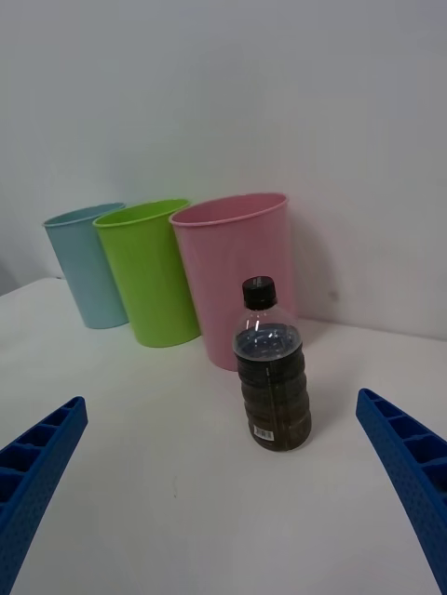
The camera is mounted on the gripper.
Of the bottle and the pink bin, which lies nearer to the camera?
bottle
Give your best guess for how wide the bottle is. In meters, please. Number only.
0.065
